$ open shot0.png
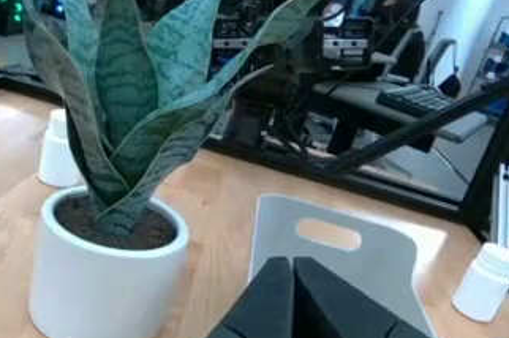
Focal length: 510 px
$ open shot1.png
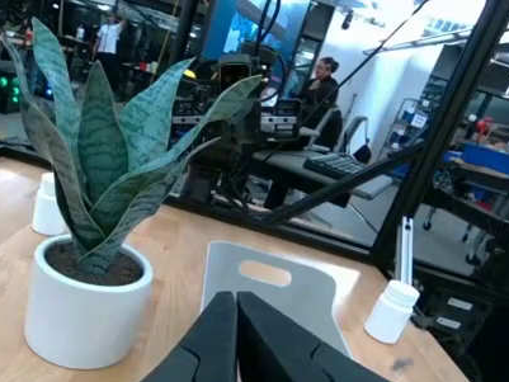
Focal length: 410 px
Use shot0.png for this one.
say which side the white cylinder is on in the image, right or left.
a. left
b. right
b
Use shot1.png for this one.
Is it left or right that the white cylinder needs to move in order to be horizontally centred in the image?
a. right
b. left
b
